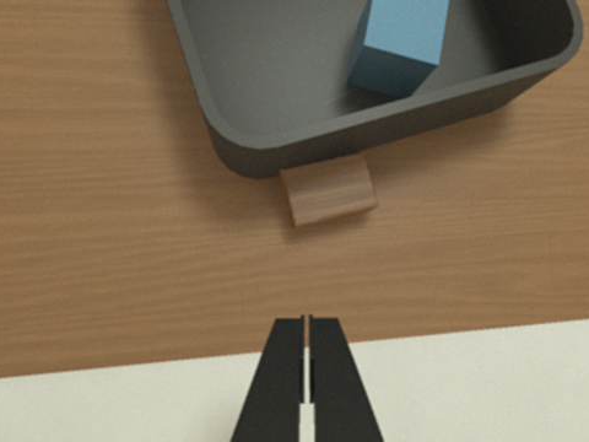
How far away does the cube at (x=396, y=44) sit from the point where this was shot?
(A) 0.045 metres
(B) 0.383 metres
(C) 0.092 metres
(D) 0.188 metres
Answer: D
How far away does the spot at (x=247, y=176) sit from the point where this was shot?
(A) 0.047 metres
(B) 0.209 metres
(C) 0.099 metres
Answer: B
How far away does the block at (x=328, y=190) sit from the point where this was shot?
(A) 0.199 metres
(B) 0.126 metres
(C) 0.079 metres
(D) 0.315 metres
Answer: A
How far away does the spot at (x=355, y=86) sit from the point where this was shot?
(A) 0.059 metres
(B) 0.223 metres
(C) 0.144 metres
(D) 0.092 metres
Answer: B
